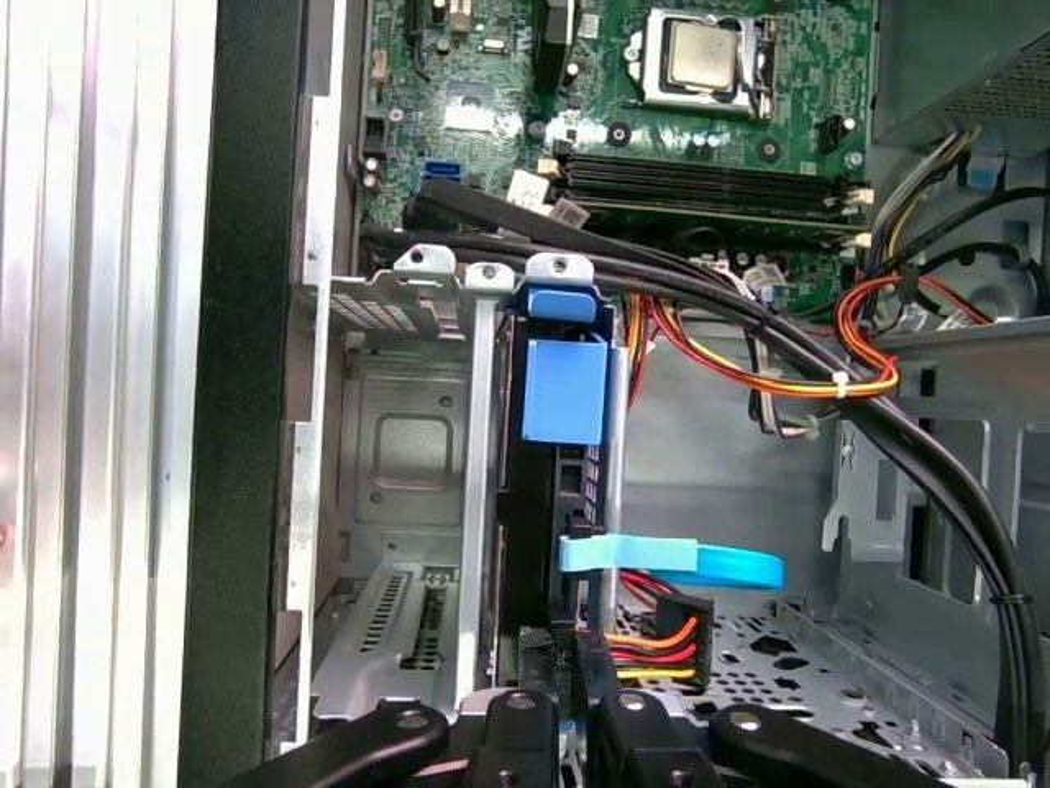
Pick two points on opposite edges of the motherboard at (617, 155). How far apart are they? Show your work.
Physical span: about 24.3 cm
Endpoints: (360, 155), (863, 155)
Span in pixels = 863 - 360 = 503 px
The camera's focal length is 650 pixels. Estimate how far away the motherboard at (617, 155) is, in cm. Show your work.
Distance = focal length * physical span / span in pixels = 650 * 24.3 / 503 = 31.4 cm
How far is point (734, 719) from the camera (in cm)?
10.7
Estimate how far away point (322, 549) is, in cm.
26.5
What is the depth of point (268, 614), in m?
0.144
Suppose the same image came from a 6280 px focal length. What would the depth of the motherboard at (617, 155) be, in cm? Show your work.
Distance = focal length * physical span / span in pixels = 6280 * 24.3 / 503 = 303.4 cm
